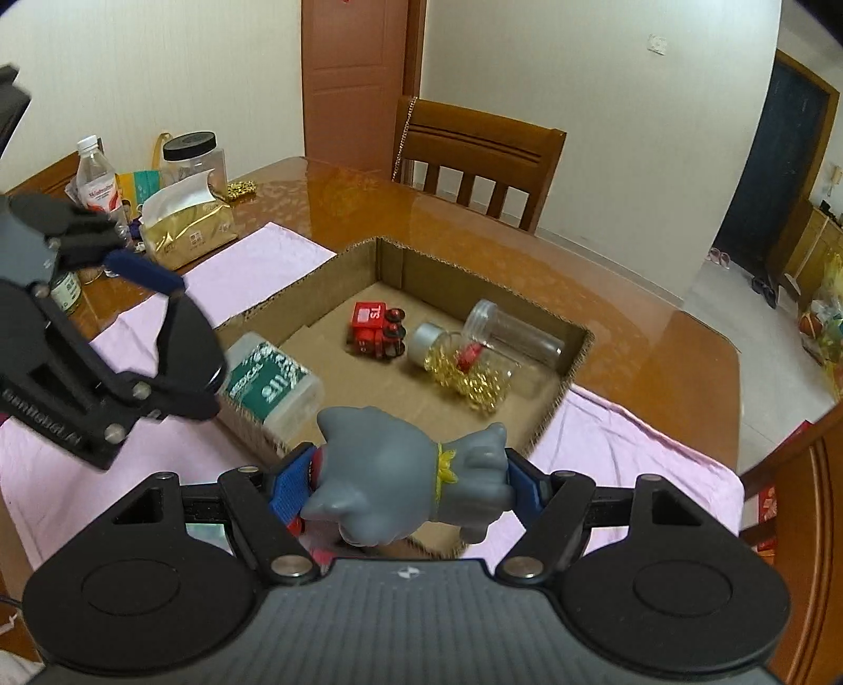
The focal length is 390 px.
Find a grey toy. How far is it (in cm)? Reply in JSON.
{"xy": [384, 481], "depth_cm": 11.4}
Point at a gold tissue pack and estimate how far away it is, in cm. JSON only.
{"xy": [185, 222], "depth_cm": 46.1}
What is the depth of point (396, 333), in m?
0.356
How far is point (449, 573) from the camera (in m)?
0.056
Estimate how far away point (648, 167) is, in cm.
145.5
